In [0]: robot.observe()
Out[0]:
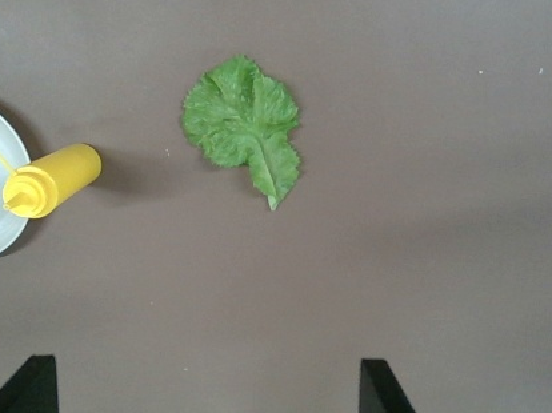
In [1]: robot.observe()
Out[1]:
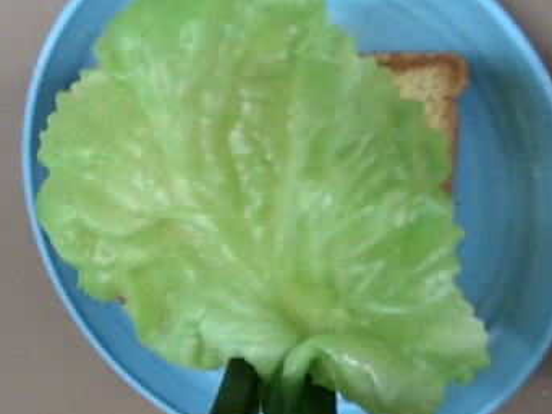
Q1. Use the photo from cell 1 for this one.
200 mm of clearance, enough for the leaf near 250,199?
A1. Yes.

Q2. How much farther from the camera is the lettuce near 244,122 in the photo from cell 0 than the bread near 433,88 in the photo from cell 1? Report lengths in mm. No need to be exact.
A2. 362 mm.

